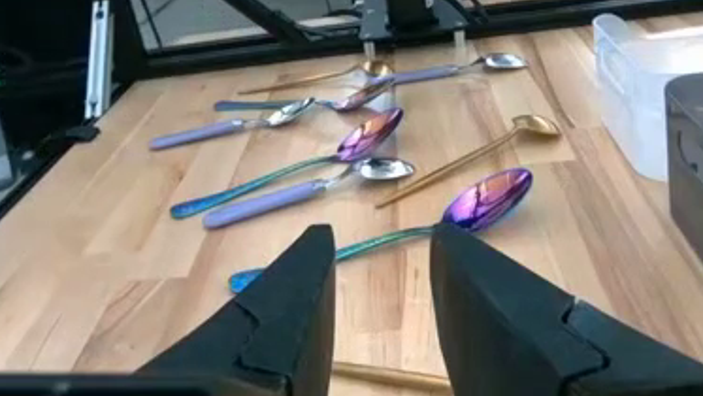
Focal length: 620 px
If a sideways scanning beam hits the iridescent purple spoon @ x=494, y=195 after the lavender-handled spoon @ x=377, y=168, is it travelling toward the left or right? Right
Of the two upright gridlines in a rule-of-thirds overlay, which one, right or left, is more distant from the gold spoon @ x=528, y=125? Left
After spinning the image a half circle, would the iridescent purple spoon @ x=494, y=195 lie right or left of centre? Left
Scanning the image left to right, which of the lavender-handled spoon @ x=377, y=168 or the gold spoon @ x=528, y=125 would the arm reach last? The gold spoon
